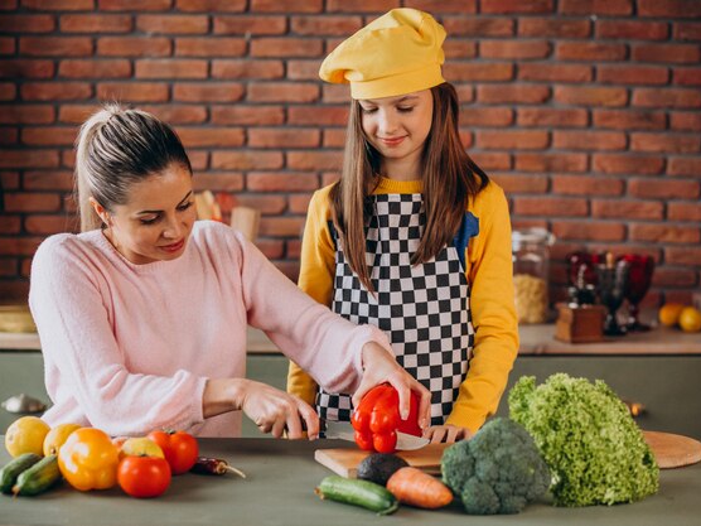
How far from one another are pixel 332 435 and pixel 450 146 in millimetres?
689

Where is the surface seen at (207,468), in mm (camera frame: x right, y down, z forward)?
(-234, 336, 1713)

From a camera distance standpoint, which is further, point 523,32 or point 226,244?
point 523,32

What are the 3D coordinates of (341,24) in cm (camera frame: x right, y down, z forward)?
(-3, -84, 369)

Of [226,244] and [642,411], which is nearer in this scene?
[226,244]

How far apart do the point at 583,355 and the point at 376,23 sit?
1.39 m

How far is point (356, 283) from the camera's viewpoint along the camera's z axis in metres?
2.39

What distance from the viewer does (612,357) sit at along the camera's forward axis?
325 cm

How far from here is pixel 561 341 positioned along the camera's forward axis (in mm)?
3263

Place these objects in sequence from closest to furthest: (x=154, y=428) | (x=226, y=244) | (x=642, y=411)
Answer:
(x=154, y=428) < (x=226, y=244) < (x=642, y=411)

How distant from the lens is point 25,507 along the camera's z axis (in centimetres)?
154

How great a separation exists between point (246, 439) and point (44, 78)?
2.21 m

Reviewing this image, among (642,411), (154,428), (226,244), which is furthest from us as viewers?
(642,411)

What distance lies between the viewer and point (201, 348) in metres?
2.08

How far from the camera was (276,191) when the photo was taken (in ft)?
12.3

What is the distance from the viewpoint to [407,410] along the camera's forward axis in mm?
1827

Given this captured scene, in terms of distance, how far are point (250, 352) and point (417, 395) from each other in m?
1.36

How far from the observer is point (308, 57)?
12.2ft

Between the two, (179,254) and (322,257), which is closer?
(179,254)

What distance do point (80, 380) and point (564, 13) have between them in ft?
8.00

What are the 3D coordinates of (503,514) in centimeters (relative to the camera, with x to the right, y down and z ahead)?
(23, 37, 155)

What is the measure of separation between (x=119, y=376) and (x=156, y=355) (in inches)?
7.6

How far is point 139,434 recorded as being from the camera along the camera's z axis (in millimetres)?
1821
